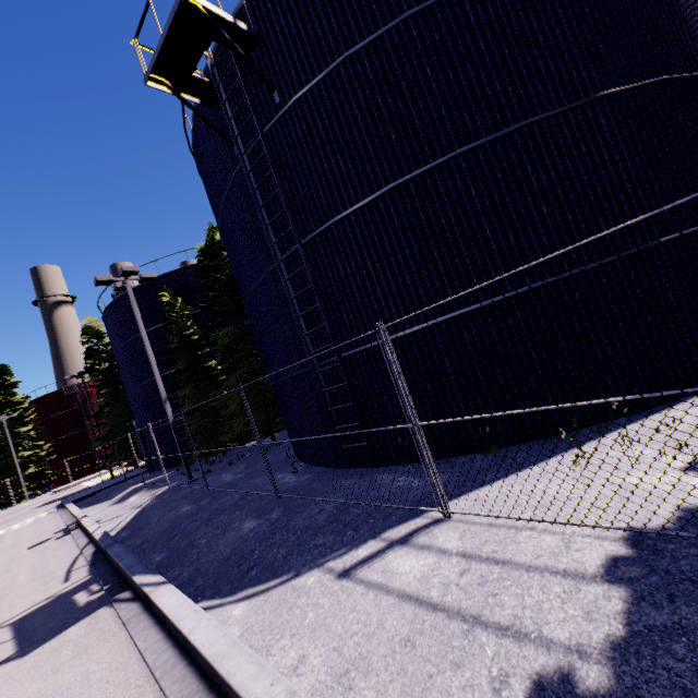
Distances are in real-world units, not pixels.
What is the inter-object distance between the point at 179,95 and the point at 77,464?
53388mm

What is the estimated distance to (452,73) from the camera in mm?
7137

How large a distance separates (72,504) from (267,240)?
22.4 meters

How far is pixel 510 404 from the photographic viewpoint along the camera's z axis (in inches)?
282

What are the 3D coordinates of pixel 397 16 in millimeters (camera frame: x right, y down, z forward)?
(1020, -6977, 7332)

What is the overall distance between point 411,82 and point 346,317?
5.19 metres

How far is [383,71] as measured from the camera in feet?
24.6

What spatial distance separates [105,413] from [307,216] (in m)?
31.7

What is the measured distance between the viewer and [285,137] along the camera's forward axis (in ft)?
28.8

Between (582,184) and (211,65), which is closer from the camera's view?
(582,184)

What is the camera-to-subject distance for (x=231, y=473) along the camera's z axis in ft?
47.7

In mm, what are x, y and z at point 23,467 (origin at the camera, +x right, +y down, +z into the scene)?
(-39120, 14219, 41938)

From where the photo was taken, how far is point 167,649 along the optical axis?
4.61m

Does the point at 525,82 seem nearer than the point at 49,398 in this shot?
Yes

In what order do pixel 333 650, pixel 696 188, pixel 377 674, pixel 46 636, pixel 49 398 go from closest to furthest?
pixel 377 674 → pixel 333 650 → pixel 46 636 → pixel 696 188 → pixel 49 398

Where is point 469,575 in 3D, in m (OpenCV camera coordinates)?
(1.41, 2.65, 4.09)

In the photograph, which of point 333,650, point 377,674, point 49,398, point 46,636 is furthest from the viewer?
point 49,398

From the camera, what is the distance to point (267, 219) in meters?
9.26

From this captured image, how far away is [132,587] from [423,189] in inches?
395

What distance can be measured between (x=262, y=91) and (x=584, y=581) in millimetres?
11399

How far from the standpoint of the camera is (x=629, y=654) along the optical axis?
268 centimetres

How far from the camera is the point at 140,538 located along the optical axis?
11070 mm
